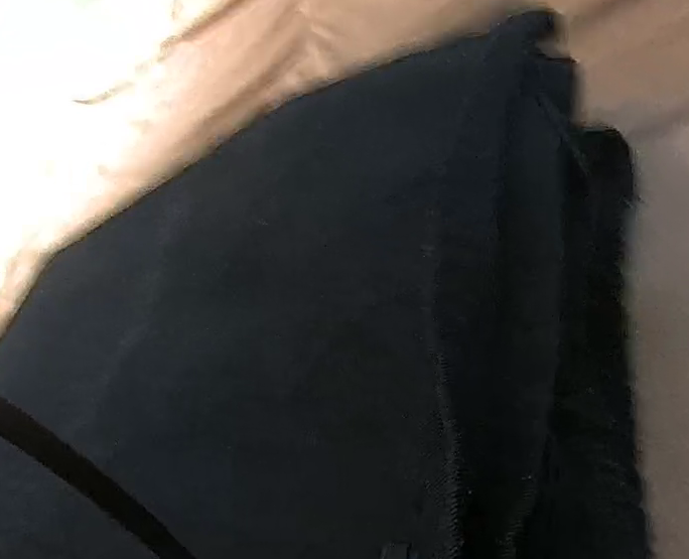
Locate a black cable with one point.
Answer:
[0,410]

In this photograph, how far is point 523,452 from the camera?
0.388 feet

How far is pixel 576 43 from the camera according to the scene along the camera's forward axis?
12.32 inches

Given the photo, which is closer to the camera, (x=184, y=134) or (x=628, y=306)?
(x=628, y=306)

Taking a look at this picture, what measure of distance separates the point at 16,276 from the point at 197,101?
1.026 feet

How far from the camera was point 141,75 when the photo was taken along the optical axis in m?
0.930

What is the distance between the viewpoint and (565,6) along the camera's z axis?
346mm

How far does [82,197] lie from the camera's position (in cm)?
73.3

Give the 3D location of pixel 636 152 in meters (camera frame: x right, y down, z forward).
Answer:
(0.113, -0.055, 0.236)

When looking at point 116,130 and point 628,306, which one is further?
point 116,130

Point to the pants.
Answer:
(257, 350)

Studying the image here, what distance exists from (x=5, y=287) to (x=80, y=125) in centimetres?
31.0

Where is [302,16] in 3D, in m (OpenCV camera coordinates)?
(-0.052, -0.279, 0.638)

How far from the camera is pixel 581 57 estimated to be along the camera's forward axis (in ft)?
0.990

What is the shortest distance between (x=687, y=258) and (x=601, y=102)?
0.366ft

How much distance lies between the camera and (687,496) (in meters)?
0.139

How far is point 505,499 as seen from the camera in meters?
0.112

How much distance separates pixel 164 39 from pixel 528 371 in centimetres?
95.2

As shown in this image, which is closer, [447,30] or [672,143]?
[672,143]
